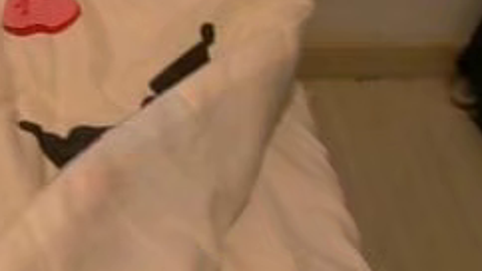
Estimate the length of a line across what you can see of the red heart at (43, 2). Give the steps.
Actual span: about 6.0 cm
Edge pixels: (6, 2), (78, 2)
Span in pixels = 78 - 6 = 72 px
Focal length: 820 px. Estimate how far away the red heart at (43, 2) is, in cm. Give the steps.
Distance = focal length * actual span / span in pixels = 820 * 6.0 / 72 = 68.3 cm
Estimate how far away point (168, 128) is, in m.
0.52
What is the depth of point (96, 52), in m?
0.65
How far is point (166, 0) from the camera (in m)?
0.69
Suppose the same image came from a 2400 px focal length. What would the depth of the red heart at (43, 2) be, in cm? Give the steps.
Distance = focal length * actual span / span in pixels = 2400 * 6.0 / 72 = 200.0 cm
